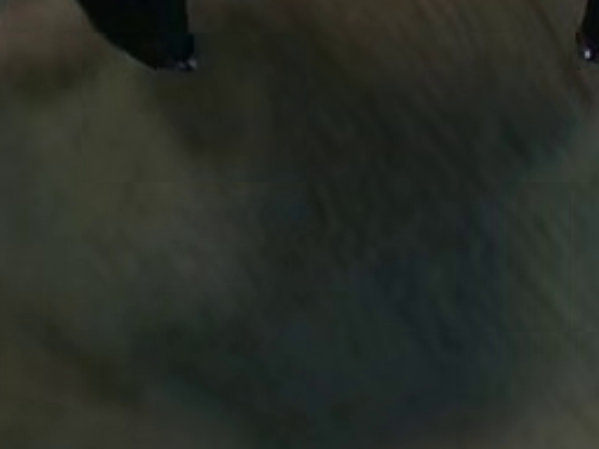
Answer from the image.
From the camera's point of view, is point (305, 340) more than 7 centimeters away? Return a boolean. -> true
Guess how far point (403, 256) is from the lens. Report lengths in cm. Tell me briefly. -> In camera coordinates, point (403, 256) has a depth of 16.4 centimeters.
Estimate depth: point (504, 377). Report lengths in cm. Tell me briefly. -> The z-distance from the camera to point (504, 377) is 17.0 centimeters.
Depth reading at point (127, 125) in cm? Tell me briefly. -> Along the camera's viewing axis, point (127, 125) is 15.7 centimeters out.
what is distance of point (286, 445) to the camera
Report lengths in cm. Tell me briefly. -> Relative to the camera, point (286, 445) sits at a depth of 17.9 centimeters.
